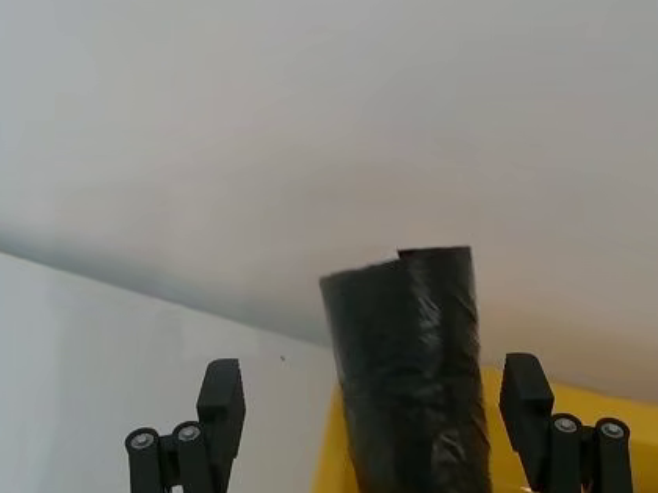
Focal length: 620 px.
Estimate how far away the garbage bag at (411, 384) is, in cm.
18.9
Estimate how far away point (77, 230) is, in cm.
30.9
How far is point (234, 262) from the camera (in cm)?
29.6
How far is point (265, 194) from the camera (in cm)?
25.3
